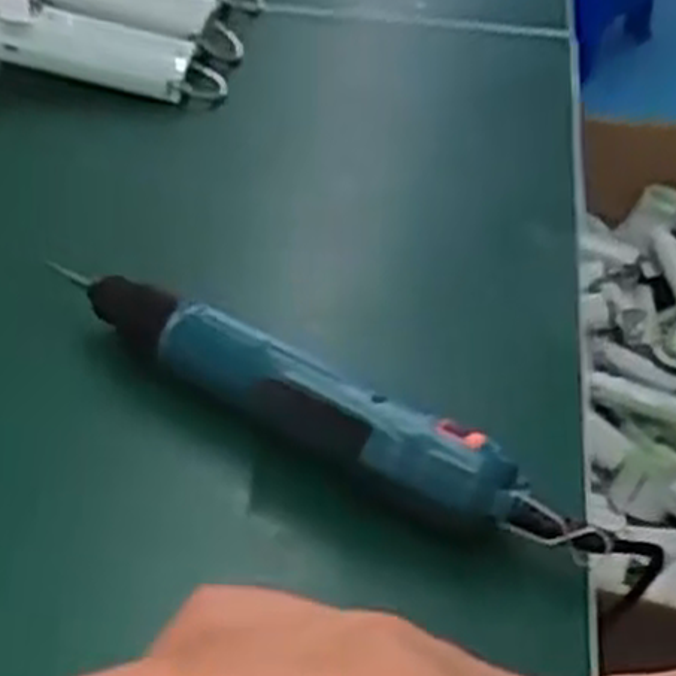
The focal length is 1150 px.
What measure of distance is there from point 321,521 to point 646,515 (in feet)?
2.656

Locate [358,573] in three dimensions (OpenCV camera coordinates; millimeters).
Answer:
(8, 90, 438)

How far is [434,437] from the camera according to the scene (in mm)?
420

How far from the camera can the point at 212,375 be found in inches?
18.35

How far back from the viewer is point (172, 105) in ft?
2.264

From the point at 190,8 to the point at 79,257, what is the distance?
0.564ft

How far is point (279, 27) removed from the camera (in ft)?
2.534

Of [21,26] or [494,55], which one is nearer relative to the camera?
[21,26]

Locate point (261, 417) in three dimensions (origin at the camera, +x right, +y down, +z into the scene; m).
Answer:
(-0.030, 0.031, 0.449)

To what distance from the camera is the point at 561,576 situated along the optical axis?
1.416 feet

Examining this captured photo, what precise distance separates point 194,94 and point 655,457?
2.331ft

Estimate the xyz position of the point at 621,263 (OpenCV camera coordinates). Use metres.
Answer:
(0.317, -0.079, 1.388)

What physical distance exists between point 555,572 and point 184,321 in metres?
0.175

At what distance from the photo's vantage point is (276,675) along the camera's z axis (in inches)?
10.39

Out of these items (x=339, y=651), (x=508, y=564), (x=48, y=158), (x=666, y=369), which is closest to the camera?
(x=339, y=651)

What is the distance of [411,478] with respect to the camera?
417mm

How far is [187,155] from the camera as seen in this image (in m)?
0.714

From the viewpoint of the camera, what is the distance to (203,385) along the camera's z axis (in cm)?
46.8

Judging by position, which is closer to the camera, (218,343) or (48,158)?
(218,343)

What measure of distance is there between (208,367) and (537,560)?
0.149 metres

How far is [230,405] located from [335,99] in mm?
333

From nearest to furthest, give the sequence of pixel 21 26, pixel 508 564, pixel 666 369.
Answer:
pixel 508 564 < pixel 21 26 < pixel 666 369

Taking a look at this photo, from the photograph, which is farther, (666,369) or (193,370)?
(666,369)
